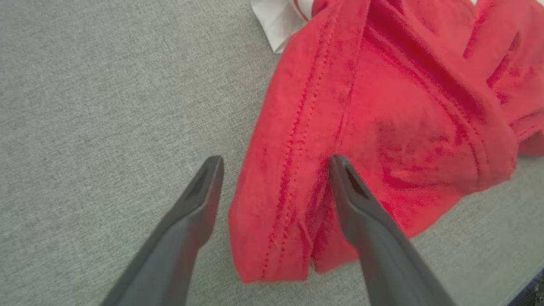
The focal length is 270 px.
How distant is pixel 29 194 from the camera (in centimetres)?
13.4

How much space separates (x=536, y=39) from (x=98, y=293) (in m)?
0.32

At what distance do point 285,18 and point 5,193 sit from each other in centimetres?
18.5

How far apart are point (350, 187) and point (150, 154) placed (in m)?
0.11

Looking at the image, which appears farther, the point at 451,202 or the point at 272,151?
the point at 451,202

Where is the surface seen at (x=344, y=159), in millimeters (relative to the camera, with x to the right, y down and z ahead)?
(26, 2, 98)

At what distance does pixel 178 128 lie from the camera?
0.15 meters

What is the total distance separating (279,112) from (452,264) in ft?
0.47

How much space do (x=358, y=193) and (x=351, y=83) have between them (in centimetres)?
4.4

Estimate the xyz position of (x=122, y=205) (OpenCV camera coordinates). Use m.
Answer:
(-0.079, 0.028, 0.139)

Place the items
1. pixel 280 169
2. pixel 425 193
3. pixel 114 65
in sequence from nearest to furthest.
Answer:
1. pixel 280 169
2. pixel 425 193
3. pixel 114 65

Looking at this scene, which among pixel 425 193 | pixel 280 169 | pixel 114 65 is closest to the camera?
pixel 280 169

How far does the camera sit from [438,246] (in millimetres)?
161

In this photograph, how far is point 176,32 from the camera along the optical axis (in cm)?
17.3

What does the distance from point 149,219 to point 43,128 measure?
0.268 feet

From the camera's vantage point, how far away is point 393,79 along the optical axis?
119mm

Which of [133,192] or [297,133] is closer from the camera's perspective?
[297,133]

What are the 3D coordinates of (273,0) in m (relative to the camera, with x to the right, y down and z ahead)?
(0.001, -0.094, 0.162)

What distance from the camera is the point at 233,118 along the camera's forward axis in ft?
0.53

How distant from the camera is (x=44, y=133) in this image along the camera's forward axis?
0.14m

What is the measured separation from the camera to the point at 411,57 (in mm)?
120

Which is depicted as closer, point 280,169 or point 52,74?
point 280,169

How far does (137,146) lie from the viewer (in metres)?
0.15
